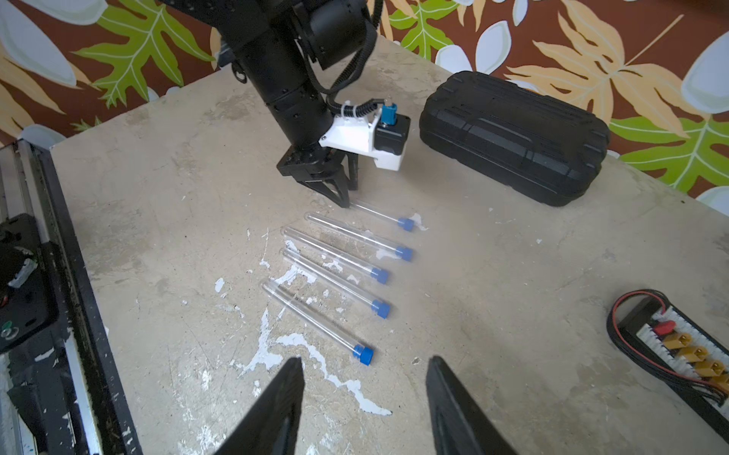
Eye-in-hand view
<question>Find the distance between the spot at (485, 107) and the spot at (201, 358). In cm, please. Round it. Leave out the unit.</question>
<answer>49</answer>
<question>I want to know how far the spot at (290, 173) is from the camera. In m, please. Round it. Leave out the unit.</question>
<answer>0.30</answer>
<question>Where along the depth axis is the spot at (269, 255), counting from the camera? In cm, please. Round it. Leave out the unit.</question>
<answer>35</answer>
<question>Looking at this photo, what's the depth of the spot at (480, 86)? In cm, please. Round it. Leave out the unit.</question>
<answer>41</answer>
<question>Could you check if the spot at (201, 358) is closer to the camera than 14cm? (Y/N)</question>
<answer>N.</answer>
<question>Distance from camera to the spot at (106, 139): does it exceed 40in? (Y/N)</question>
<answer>N.</answer>
